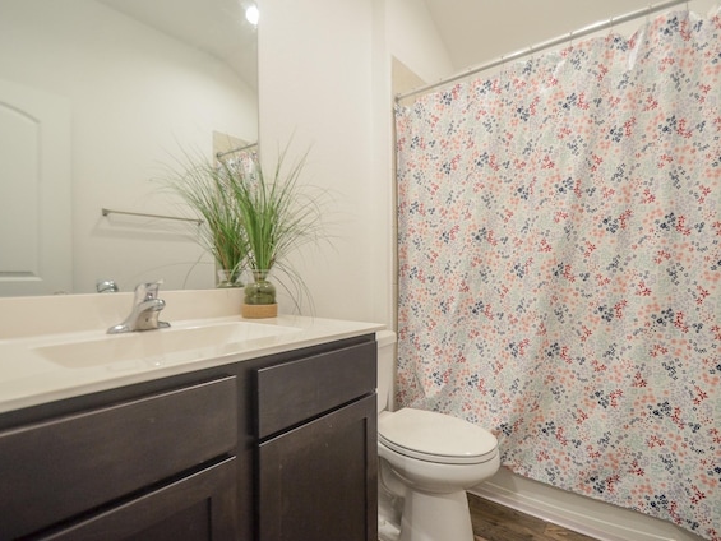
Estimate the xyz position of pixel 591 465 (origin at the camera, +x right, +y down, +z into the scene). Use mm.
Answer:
(859, 724, 1331)

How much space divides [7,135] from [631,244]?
72.2 inches

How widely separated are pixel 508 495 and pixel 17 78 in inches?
84.0

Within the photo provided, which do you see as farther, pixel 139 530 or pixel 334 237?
pixel 334 237

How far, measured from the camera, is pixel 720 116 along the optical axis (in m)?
1.12

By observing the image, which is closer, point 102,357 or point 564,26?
point 102,357

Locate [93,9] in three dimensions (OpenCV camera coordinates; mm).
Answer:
(-692, -677, 925)

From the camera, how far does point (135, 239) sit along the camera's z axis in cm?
101

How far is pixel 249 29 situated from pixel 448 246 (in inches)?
45.8

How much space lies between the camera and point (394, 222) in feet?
6.09

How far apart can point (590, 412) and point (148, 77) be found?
73.2 inches

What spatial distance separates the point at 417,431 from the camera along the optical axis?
1300 millimetres

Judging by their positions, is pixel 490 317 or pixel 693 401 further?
pixel 490 317

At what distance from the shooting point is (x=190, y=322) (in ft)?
3.38

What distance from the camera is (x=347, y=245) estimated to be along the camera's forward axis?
1.65m

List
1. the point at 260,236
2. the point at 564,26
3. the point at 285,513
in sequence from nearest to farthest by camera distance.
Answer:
the point at 285,513, the point at 260,236, the point at 564,26

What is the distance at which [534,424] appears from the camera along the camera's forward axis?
4.81 ft

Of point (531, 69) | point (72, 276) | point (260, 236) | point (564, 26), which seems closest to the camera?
point (72, 276)

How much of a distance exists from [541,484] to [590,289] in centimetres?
83

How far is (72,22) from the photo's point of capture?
35.0 inches

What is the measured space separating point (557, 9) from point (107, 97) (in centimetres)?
221

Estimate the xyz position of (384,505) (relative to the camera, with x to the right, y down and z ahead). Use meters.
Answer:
(0.10, 0.97, 1.47)

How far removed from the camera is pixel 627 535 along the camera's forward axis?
50.9 inches
